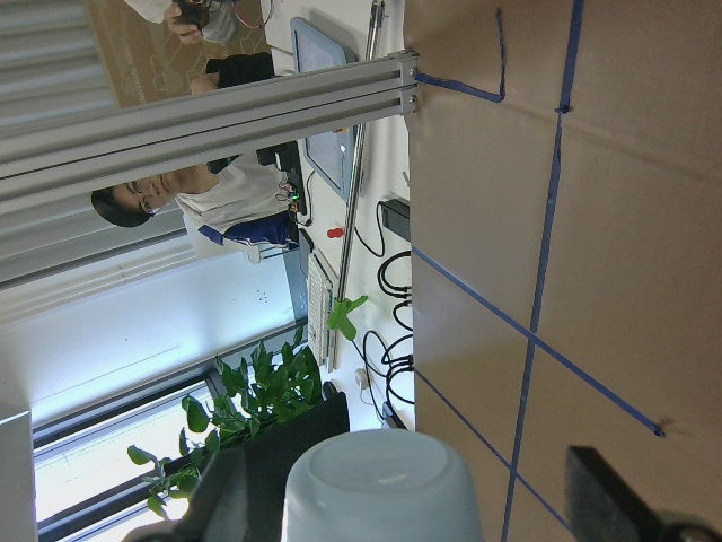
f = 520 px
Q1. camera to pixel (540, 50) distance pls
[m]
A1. 0.444 m.

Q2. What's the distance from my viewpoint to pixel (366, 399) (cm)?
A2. Its depth is about 138.3 cm.

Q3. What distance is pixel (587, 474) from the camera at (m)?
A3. Pixel (587, 474) sits about 0.130 m away.

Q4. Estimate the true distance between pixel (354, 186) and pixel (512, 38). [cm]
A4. Best guess: 47.0 cm.

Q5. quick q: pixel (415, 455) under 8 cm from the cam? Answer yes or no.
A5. no

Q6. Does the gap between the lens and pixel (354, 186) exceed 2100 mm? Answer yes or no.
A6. no

